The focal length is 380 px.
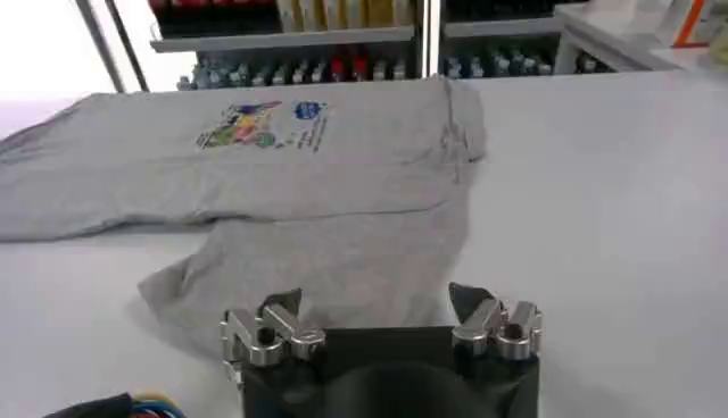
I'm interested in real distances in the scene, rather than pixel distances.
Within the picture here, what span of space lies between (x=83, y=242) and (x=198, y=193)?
97 mm

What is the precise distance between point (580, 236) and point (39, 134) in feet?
2.106

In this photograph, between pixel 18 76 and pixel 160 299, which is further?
pixel 18 76

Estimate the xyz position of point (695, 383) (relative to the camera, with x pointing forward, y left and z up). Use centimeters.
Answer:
(18.6, -16.3, -8.3)

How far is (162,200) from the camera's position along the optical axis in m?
0.342

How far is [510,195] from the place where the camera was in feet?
1.045

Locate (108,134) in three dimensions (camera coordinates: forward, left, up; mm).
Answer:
(478, 333, 105)

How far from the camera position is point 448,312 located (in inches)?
8.93

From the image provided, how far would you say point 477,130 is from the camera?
16.47 inches

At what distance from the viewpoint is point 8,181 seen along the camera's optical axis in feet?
1.285

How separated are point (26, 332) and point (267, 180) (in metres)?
0.203

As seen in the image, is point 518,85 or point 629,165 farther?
point 518,85

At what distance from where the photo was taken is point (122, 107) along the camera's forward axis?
1.818ft

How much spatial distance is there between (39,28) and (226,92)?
211.6 centimetres

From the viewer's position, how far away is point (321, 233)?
0.962 ft

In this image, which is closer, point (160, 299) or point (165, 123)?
point (160, 299)

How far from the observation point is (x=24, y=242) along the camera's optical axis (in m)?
0.311

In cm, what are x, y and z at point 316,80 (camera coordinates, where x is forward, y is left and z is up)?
(130.1, 17.9, 47.1)

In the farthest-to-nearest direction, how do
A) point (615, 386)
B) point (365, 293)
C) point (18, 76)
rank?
point (18, 76)
point (365, 293)
point (615, 386)

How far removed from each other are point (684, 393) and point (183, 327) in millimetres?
272

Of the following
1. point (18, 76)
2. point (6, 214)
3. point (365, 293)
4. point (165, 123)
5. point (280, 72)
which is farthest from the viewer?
point (18, 76)

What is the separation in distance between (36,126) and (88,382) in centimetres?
48.5

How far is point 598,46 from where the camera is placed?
831 millimetres
